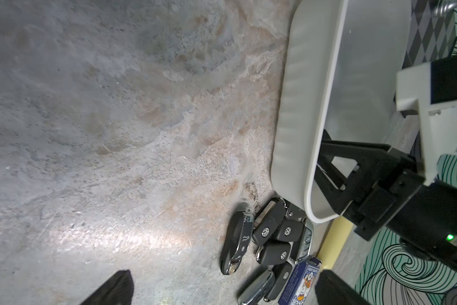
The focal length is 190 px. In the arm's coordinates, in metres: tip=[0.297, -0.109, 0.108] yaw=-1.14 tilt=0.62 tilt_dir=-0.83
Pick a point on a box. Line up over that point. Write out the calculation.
Box: pixel (296, 291)
Where the gripper would land: (161, 202)
Error right in the image ≈ 0.219 m
Error up in the image ≈ -0.220 m
Image right, in the arm's axes = (cos(yaw), sin(yaw)) = (cos(-1.14), sin(-1.14)) = (0.418, -0.909)
Image up, in the arm's axes = (-sin(yaw), cos(yaw)) = (0.909, 0.418)
Move = error right × image right + error up × image up = 0.219 × (0.418, -0.909) + (-0.220) × (0.909, 0.418) = (-0.108, -0.291) m
Target = tip + move = (0.297, -0.109) + (-0.108, -0.291) = (0.189, -0.400) m
Length of the move = √((-0.108)² + (-0.291)²) = 0.310 m
Lined up to begin with (within 0.02 m)? 0.310 ≥ 0.02, so no
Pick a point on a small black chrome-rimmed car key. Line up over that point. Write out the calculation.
Small black chrome-rimmed car key: pixel (242, 221)
Where the gripper would land: (161, 202)
Error right in the image ≈ 0.085 m
Error up in the image ≈ -0.041 m
Image right, in the arm's axes = (cos(yaw), sin(yaw)) = (cos(-1.14), sin(-1.14)) = (0.418, -0.909)
Image up, in the arm's axes = (-sin(yaw), cos(yaw)) = (0.909, 0.418)
Move = error right × image right + error up × image up = 0.085 × (0.418, -0.909) + (-0.041) × (0.909, 0.418) = (-0.002, -0.094) m
Target = tip + move = (0.297, -0.109) + (-0.002, -0.094) = (0.295, -0.203) m
Length of the move = √((-0.002)² + (-0.094)²) = 0.094 m
Lined up to begin with (within 0.02 m)? 0.094 ≥ 0.02, so no
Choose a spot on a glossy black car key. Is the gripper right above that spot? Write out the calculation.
Glossy black car key: pixel (272, 254)
Where the gripper would land: (161, 202)
Error right in the image ≈ 0.144 m
Error up in the image ≈ -0.112 m
Image right, in the arm's axes = (cos(yaw), sin(yaw)) = (cos(-1.14), sin(-1.14)) = (0.418, -0.909)
Image up, in the arm's axes = (-sin(yaw), cos(yaw)) = (0.909, 0.418)
Move = error right × image right + error up × image up = 0.144 × (0.418, -0.909) + (-0.112) × (0.909, 0.418) = (-0.042, -0.178) m
Target = tip + move = (0.297, -0.109) + (-0.042, -0.178) = (0.255, -0.287) m
Length of the move = √((-0.042)² + (-0.178)²) = 0.183 m
Lined up (within 0.02 m)? 0.183 ≥ 0.02, so no
